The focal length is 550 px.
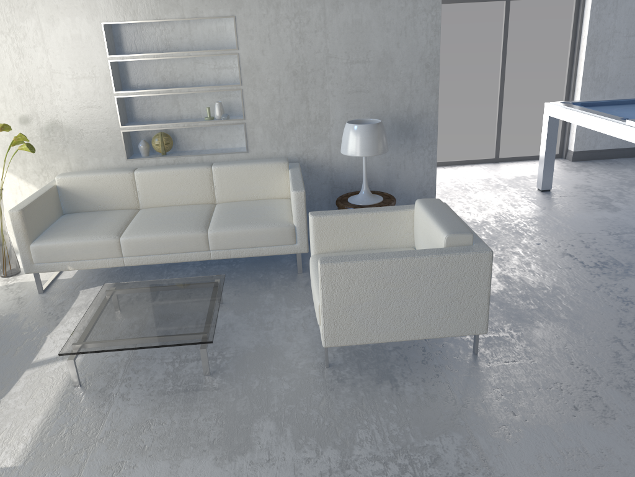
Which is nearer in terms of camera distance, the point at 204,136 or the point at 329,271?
the point at 329,271

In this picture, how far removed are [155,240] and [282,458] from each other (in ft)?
6.19

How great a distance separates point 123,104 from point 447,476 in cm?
351

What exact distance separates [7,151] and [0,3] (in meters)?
1.02

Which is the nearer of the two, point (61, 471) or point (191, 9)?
point (61, 471)

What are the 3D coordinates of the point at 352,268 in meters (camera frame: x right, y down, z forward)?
(0.16, 0.14, 2.47)

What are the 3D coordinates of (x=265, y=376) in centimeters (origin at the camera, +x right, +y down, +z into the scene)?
(-25, 67, 268)

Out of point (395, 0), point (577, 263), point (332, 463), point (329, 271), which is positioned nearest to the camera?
point (332, 463)

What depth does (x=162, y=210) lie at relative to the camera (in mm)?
4010

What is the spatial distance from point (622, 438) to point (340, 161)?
2785 millimetres

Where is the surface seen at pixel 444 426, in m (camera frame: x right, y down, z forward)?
(0.53, 0.78, 2.30)

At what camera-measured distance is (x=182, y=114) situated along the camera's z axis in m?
4.34

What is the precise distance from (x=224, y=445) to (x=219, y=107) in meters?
2.72

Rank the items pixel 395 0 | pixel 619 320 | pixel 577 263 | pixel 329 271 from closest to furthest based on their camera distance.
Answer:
pixel 329 271 < pixel 619 320 < pixel 577 263 < pixel 395 0

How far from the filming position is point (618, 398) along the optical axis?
2407 millimetres

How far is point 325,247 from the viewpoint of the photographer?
10.3 feet

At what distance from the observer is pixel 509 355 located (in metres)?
2.75

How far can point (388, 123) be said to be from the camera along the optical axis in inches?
168

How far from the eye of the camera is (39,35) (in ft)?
12.7

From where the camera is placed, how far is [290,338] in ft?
9.84

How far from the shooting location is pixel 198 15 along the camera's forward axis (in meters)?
3.90

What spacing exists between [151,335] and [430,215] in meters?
1.52

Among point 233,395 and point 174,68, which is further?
point 174,68
